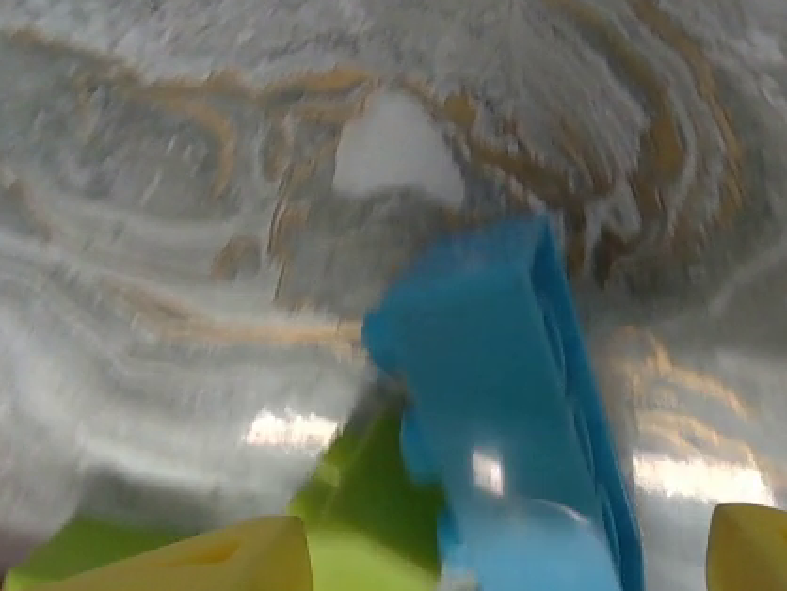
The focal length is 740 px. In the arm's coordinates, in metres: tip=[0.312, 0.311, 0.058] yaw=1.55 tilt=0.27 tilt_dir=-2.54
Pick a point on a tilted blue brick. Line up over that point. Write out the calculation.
Tilted blue brick: at (507, 437)
Going straight down, the gripper lands at: (511, 531)
Gap right in the picture ~ 0.000 m
Gap up in the picture ~ 0.014 m
Picture right, in the arm's axes = (cos(yaw), sin(yaw)) = (cos(1.55), sin(1.55)) = (0.021, 1.000)
Picture up, in the arm's axes = (-sin(yaw), cos(yaw)) = (-1.000, 0.021)
Move = gap right * picture right + gap up * picture up = 0.000 * (0.021, 1.000) + 0.014 * (-1.000, 0.021) = (-0.014, 0.000) m
New position = tip + move = (0.312, 0.311) + (-0.014, 0.000) = (0.298, 0.311) m
Distance to move = sqrt((-0.014)**2 + 0.000**2) = 0.014 m
Lined up before the move (within 0.02 m)? 0.014 < 0.02, so yes
